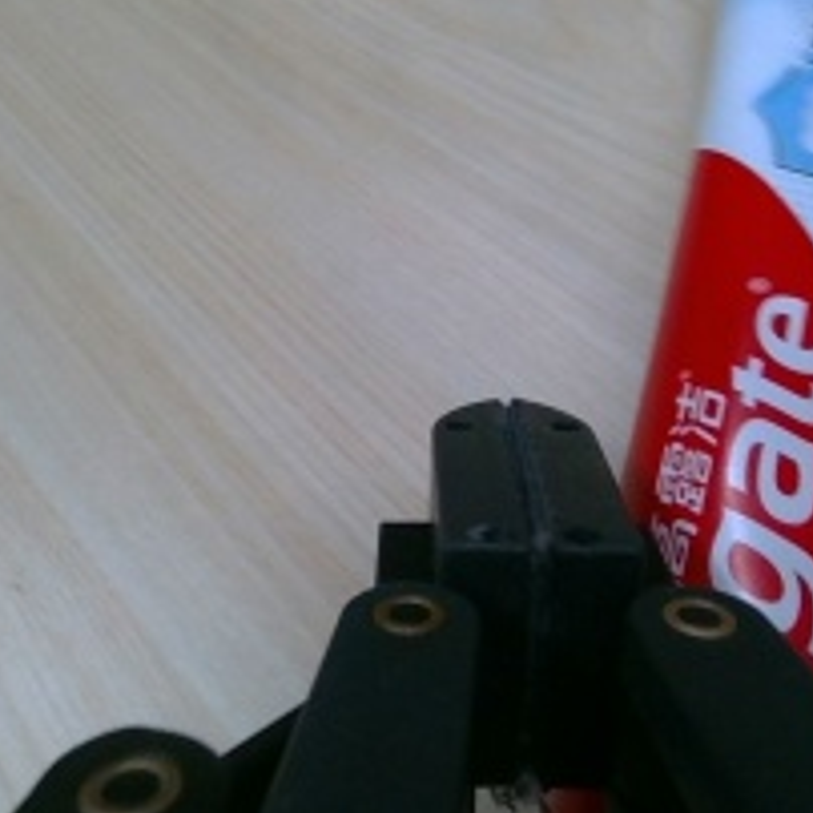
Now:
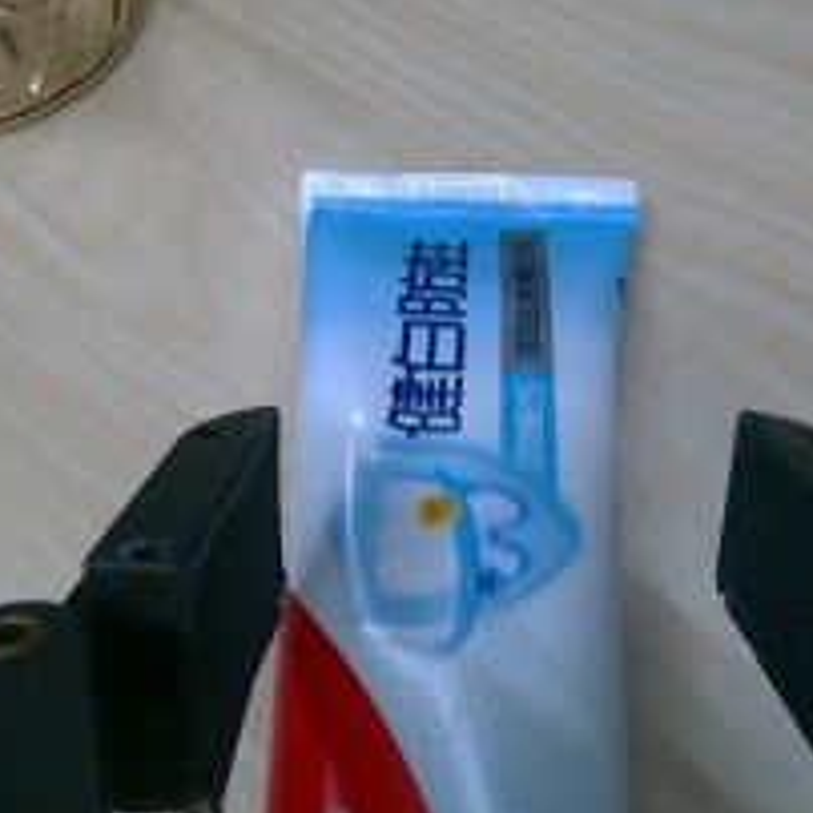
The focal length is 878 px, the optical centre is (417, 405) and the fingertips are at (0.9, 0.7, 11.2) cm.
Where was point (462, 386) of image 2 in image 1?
out of view
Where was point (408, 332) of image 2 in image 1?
out of view
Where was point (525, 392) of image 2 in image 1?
out of view
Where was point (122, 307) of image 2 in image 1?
[485, 33]
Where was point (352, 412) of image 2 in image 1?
[781, 32]
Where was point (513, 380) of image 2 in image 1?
out of view
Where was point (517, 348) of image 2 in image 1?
out of view
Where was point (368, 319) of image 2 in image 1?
out of view
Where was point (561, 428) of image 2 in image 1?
out of view
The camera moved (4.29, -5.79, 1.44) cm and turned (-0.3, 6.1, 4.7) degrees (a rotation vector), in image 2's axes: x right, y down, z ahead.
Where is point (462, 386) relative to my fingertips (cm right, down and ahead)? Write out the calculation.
Same point in image 1: out of view, so can't triangulate
Estimated depth ≈ 12.2 cm
Right of the camera = (x - centre x) * depth / focal length = (462 - 417) * 12.2 / 878 = 0.6 cm
Down from the camera = (y - centre y) * depth / focal length = (386 - 405) * 12.2 / 878 = -0.3 cm
From the fingertips = (right, down, depth) - fingertips = (0.6, -0.3, 12.2) - (0.9, 0.7, 11.2) = (-0.3, -1.0, 1.0) cm
Between the fingers? maybe
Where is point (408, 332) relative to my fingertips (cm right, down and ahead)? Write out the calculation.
Same point in image 1: out of view, so can't triangulate
Estimated depth ≈ 12.8 cm
Right of the camera = (x - centre x) * depth / focal length = (408 - 417) * 12.8 / 878 = -0.1 cm
Down from the camera = (y - centre y) * depth / focal length = (332 - 405) * 12.8 / 878 = -1.1 cm
From the fingertips = (right, down, depth) - fingertips = (-0.1, -1.1, 12.8) - (0.9, 0.7, 11.2) = (-1.0, -1.8, 1.6) cm
Between the fingers? no
